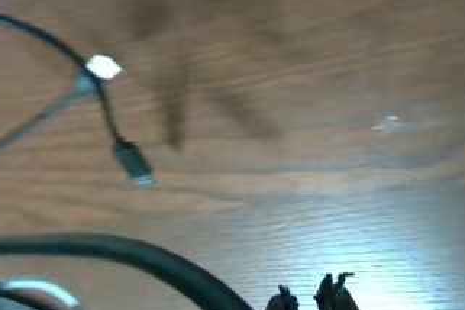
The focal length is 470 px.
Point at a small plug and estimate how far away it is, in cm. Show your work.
Pixel: (129, 155)
Edge pixels: (119, 142), (149, 184)
Size in pixels = √((149 − 119)² + (184 − 142)²) = 52 px
Physical size ≈ 3.9 cm
Depth = focal length × physical size ÷ size in pixels = 470 × 3.9 ÷ 52 = 35.2 cm
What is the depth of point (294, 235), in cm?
32.6
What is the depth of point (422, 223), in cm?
29.7
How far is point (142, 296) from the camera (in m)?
0.377
